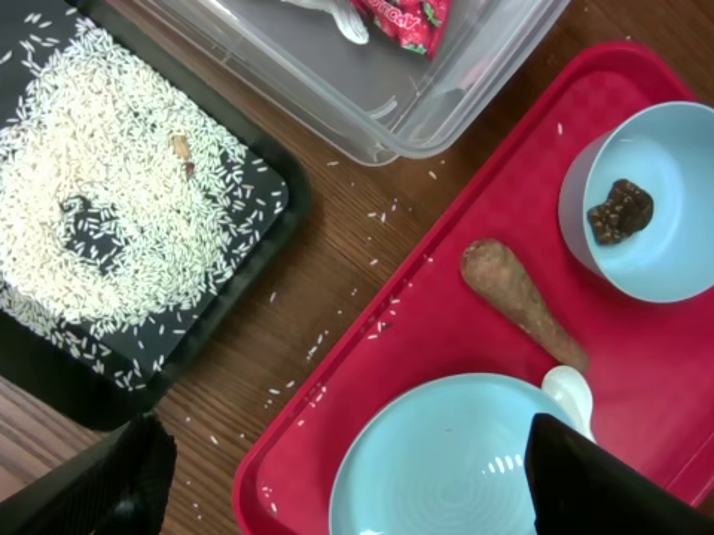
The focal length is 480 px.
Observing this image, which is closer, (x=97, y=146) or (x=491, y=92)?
(x=491, y=92)

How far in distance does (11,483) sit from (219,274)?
18.7cm

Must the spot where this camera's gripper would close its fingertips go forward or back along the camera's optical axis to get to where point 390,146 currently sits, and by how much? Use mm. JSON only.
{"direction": "forward", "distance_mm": 107}

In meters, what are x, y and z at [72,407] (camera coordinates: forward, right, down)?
(0.264, -0.159, 0.078)

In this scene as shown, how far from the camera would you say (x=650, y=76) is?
0.317 metres

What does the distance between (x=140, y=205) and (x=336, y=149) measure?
122 millimetres

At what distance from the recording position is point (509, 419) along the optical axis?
338 mm

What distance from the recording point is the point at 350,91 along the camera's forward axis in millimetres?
291

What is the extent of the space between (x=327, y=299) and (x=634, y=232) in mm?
209

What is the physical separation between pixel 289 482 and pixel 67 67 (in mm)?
287

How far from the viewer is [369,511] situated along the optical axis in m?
0.329

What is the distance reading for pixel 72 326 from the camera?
28.5 centimetres

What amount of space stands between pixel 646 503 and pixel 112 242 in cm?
28.9

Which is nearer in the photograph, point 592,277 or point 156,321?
point 156,321

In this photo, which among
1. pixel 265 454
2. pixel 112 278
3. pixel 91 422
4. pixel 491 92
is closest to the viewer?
pixel 491 92

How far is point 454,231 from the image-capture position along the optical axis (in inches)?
12.50

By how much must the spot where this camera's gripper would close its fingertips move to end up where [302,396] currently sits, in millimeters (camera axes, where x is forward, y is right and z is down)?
(210, -32, 47)

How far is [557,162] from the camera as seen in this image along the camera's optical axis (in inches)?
12.71

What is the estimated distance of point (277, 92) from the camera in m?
0.285

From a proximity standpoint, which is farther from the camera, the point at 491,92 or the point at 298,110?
the point at 298,110

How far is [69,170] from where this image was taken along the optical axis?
27.3 centimetres

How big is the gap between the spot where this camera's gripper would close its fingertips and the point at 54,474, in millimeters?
50

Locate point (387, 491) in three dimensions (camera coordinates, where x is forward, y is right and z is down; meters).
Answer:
(0.330, 0.021, 0.154)

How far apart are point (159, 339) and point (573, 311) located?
0.278 m

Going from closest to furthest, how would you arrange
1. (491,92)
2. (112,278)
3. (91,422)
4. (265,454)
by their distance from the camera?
1. (491,92)
2. (91,422)
3. (112,278)
4. (265,454)

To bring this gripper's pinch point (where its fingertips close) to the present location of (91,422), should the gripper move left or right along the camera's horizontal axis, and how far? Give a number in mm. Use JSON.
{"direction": "left", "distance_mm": 144}

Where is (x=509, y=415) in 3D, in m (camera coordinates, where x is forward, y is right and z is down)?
(0.337, 0.106, 0.103)
